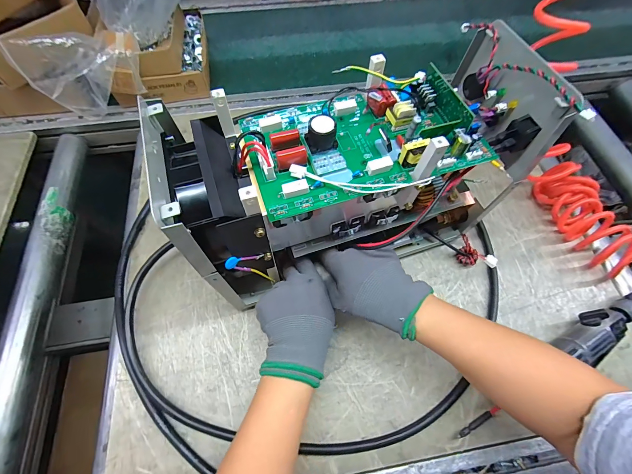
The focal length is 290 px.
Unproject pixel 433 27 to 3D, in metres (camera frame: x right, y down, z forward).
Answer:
(0.282, -0.502, 0.706)

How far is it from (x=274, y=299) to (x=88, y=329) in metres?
0.547

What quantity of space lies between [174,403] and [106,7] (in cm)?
64.6

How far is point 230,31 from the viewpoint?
2.264 feet

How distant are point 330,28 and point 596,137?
61.6cm

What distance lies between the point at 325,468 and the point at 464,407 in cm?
18.2

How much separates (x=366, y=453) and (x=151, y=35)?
74.3 centimetres

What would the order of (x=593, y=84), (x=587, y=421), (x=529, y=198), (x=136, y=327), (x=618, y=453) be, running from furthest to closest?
1. (x=593, y=84)
2. (x=529, y=198)
3. (x=136, y=327)
4. (x=587, y=421)
5. (x=618, y=453)

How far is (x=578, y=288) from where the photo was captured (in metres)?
0.428

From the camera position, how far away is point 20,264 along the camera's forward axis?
46.1 centimetres

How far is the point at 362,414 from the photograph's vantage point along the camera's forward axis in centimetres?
35.5

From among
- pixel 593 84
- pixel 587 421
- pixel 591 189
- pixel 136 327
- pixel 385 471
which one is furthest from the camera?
pixel 593 84

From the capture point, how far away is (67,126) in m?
0.566

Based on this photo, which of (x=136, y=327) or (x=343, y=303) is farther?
(x=136, y=327)

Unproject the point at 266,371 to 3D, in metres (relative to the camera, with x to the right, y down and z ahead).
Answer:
(-0.051, 0.138, 0.302)

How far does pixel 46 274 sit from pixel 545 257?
0.763 meters

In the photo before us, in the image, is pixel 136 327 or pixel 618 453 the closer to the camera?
pixel 618 453

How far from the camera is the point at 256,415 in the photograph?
0.279 meters

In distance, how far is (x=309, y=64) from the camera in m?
0.645

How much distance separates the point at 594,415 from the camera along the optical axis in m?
0.238

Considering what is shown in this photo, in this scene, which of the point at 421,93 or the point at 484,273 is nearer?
the point at 421,93

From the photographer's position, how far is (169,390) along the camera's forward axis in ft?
1.191

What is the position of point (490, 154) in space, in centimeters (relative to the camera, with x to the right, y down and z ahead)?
(17.0, -8.1, 28.8)
